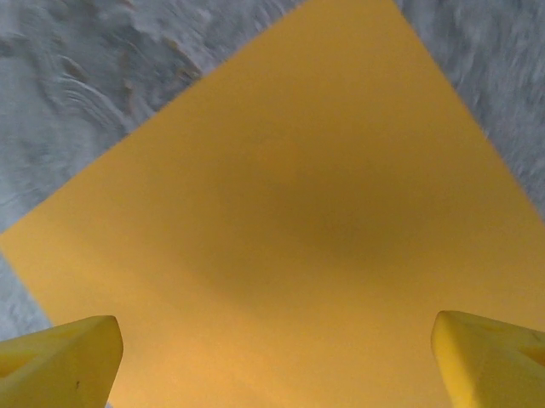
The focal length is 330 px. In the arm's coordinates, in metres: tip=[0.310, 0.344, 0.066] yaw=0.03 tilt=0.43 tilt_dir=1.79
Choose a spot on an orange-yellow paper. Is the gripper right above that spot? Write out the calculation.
Orange-yellow paper: at (277, 237)
Where the gripper would land: (286, 286)
Offset right in the picture ≈ -0.002 m
Offset up in the picture ≈ 0.021 m
Picture right, in the arm's axes = (cos(yaw), sin(yaw)) = (cos(0.03), sin(0.03)) = (1.000, 0.030)
Picture up, in the arm's axes = (-sin(yaw), cos(yaw)) = (-0.030, 1.000)
Move = offset right * picture right + offset up * picture up = -0.002 * (1.000, 0.030) + 0.021 * (-0.030, 1.000) = (-0.003, 0.021) m
New position = tip + move = (0.310, 0.344) + (-0.003, 0.021) = (0.307, 0.365) m
Length of the move = sqrt((-0.003)^2 + 0.021^2) = 0.021 m
Lined up (within 0.02 m)? 0.021 >= 0.02, so no
